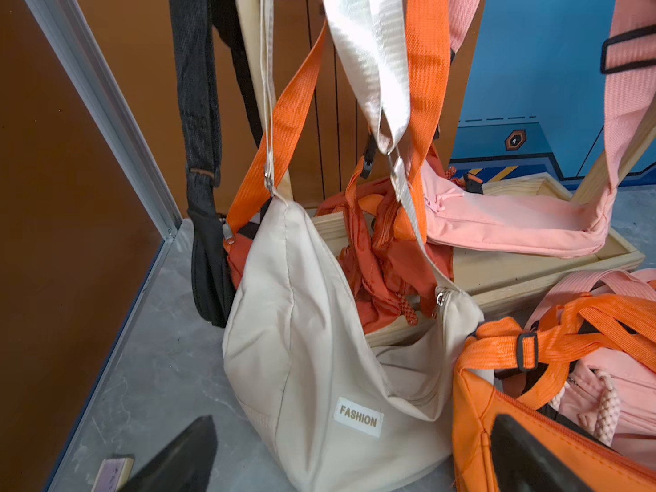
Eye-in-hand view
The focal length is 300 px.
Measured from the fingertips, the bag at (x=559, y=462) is 55 mm away.
